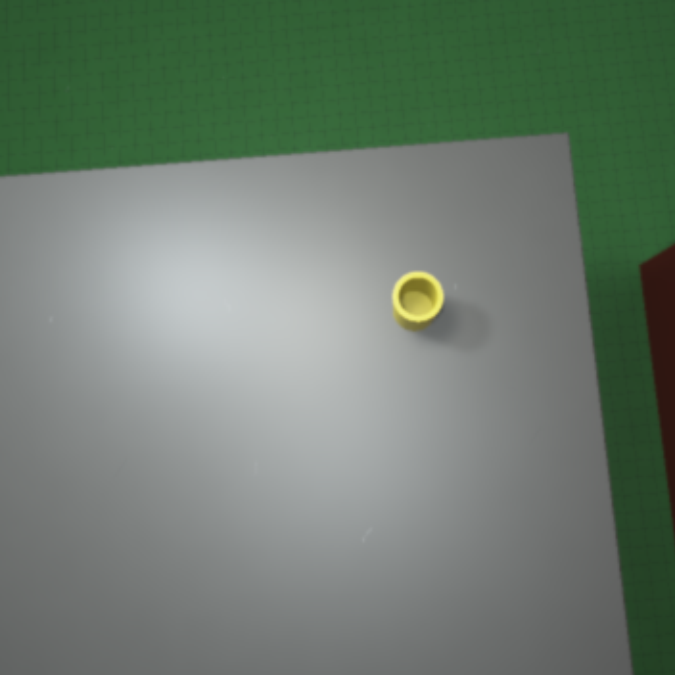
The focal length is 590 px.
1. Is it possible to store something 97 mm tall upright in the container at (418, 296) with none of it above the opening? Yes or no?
no
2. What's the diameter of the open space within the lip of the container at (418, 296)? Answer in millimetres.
34 mm
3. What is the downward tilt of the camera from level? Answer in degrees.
81°
